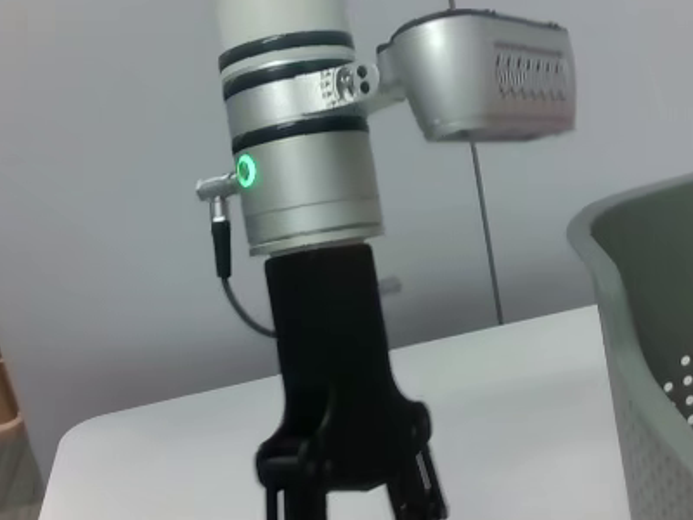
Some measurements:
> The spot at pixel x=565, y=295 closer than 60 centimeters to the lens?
No
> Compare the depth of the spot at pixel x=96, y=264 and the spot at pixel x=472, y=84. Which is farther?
the spot at pixel x=96, y=264
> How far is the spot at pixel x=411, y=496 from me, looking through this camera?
Approximately 46.7 centimeters.
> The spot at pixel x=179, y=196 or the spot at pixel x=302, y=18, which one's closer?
The spot at pixel x=302, y=18 sits closer.
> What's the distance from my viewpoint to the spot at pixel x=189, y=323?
Roughly 81.9 centimeters from the viewpoint.
